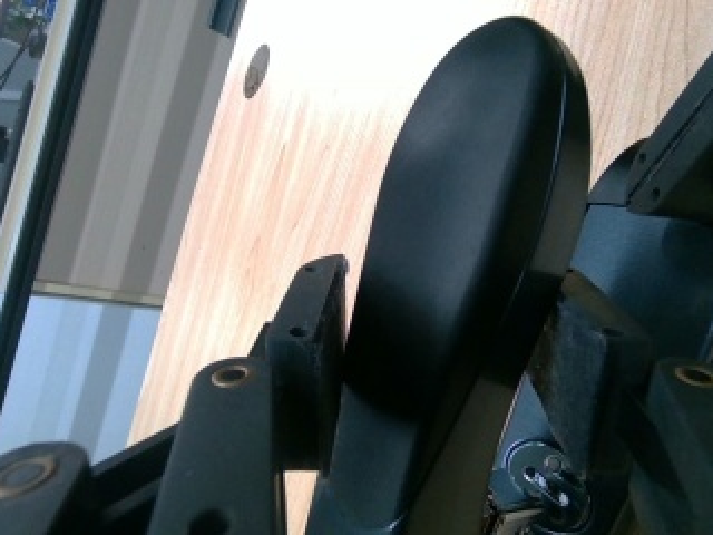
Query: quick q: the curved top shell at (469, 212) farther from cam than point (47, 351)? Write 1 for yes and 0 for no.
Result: 0
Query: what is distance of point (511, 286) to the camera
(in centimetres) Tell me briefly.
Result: 6.8 cm or so.
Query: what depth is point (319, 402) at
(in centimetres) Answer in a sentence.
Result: Its depth is about 7.5 cm.
